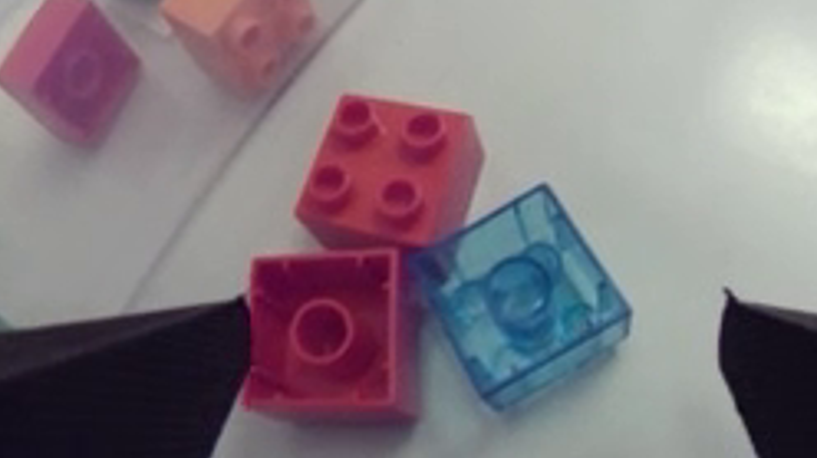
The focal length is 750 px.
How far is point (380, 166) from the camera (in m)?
0.158
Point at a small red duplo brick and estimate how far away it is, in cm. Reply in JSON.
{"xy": [400, 153], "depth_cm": 15.9}
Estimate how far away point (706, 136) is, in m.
0.169
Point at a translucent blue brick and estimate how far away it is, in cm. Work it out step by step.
Position in the image: (508, 278)
Edges: (453, 338), (596, 255)
Size in the image = √((596 − 453)² + (338 − 255)²) = 165 px
Physical size ≈ 3.1 cm
Distance = focal length × physical size / size in the image = 750 × 3.1 / 165 = 14.1 cm
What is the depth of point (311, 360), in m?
0.136
